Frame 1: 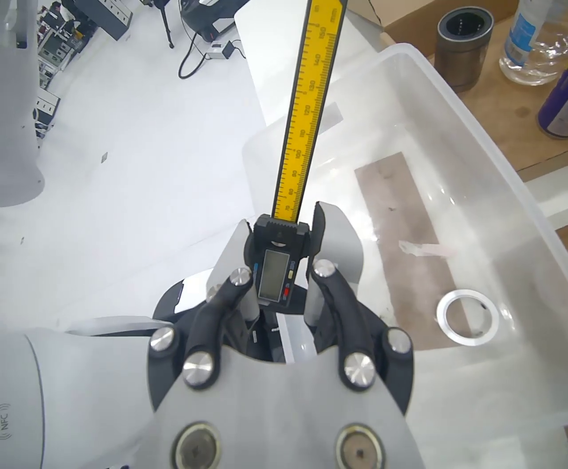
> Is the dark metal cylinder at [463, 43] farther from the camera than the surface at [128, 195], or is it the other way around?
surface at [128, 195]
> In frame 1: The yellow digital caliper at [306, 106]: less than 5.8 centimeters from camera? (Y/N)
N
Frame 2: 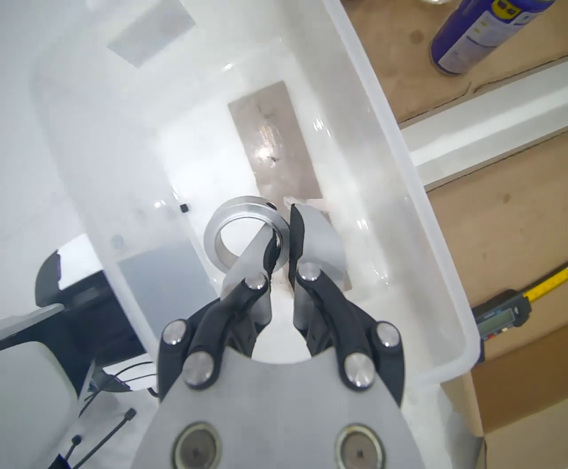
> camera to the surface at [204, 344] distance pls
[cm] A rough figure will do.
6
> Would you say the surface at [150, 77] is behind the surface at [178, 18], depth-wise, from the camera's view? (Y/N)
Y
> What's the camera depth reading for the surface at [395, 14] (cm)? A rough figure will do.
18
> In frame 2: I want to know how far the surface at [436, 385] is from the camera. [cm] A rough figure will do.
22
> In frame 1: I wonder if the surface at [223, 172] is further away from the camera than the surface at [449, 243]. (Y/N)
Y
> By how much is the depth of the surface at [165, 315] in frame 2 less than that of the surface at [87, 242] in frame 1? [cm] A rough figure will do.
185
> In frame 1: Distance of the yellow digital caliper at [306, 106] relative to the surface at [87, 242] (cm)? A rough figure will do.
277
